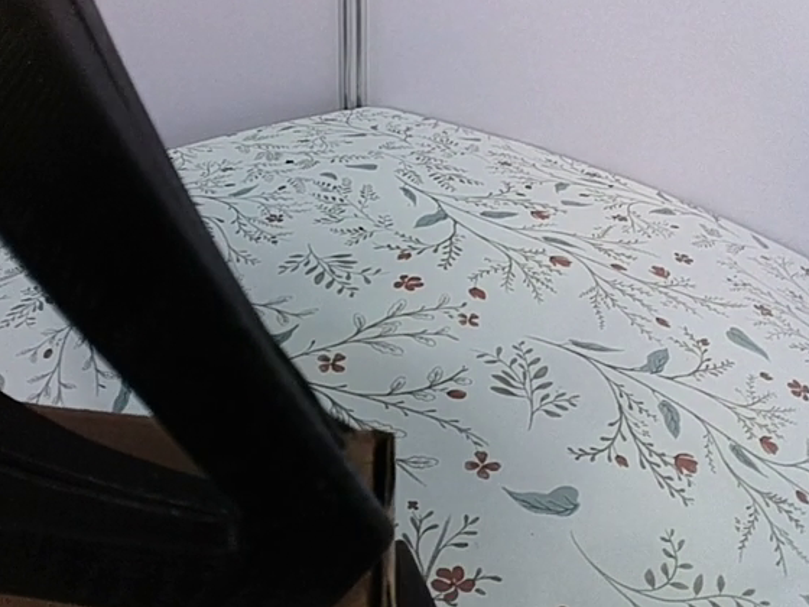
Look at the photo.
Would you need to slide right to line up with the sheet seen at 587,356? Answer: yes
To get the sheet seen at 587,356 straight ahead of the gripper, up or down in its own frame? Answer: down
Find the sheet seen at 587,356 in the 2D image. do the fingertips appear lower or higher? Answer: lower
